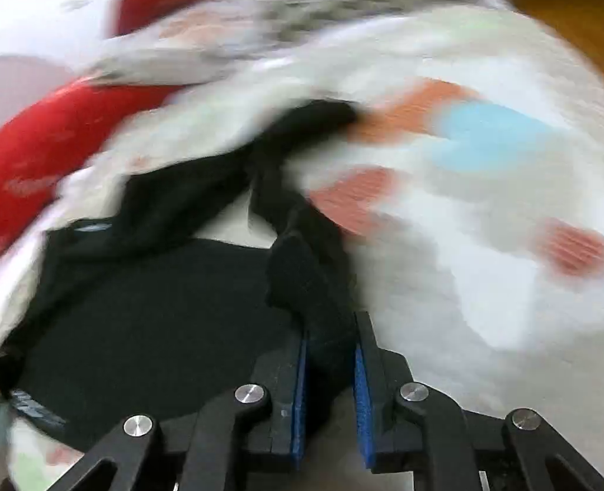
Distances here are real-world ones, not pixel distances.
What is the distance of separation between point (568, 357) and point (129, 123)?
0.842 metres

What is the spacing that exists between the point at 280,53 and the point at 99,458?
71.3cm

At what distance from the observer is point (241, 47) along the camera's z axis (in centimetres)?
67.3

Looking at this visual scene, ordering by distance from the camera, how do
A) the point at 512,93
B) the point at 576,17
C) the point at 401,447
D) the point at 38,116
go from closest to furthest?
the point at 401,447
the point at 512,93
the point at 38,116
the point at 576,17

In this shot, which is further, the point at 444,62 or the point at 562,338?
the point at 444,62

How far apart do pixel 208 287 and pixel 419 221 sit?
0.512 feet

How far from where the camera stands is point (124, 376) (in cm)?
23.8

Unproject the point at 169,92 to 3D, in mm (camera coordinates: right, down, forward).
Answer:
(-316, -354, 759)

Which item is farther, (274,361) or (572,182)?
(572,182)

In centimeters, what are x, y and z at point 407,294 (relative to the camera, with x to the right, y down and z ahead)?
(5.9, 2.8, 19.9)

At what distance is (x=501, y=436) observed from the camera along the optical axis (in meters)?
0.063

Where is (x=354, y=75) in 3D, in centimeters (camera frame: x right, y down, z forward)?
(6.4, -21.1, 41.1)

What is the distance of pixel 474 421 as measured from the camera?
0.228 ft

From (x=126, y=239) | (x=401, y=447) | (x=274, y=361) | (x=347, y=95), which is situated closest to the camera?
(x=401, y=447)

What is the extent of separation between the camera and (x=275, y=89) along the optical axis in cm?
48.3

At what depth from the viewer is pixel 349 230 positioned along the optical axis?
0.249 m

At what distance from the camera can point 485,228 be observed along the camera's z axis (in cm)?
20.0

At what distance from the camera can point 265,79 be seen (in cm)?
53.8

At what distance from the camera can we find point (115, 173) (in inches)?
22.81

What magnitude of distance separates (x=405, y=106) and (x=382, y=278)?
188mm

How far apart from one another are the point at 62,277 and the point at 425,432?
0.427 meters

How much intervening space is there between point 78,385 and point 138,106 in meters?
0.683
